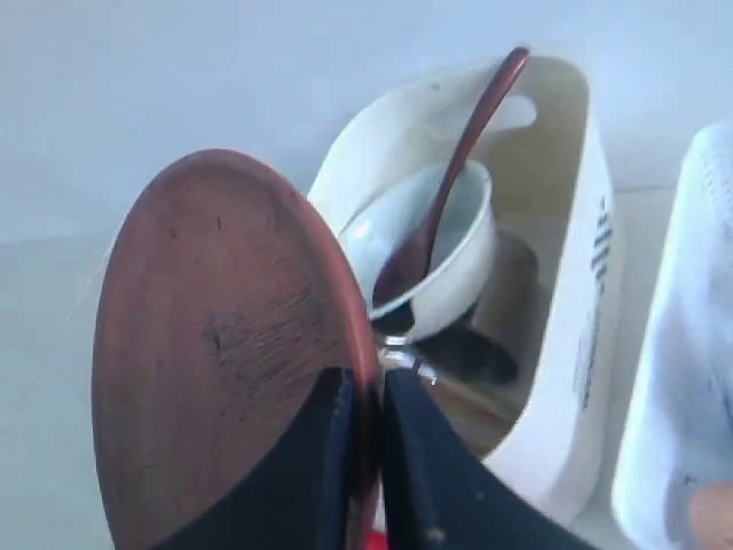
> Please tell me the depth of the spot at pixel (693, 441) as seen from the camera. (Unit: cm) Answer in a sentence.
The spot at pixel (693, 441) has a depth from the camera of 29.9 cm.
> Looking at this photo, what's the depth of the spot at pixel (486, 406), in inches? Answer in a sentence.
The z-distance from the camera to the spot at pixel (486, 406) is 14.7 in.
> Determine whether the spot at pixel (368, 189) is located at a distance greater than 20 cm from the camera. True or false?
True.
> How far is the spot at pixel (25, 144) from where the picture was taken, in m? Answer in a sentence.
The camera is separated from the spot at pixel (25, 144) by 0.669 m.
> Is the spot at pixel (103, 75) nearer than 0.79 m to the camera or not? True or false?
True.
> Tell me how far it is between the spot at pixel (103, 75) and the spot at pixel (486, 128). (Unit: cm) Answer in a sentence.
The real-world distance between the spot at pixel (103, 75) and the spot at pixel (486, 128) is approximately 34.2 cm.
